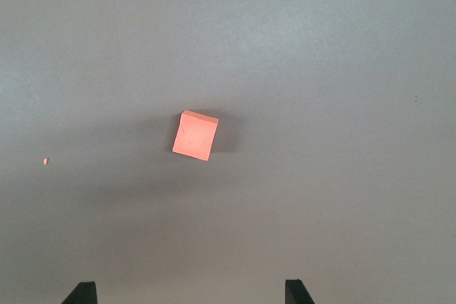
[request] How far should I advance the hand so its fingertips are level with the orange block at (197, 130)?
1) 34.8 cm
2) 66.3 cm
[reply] 1
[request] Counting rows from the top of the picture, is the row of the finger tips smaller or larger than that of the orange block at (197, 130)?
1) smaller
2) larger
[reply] 2
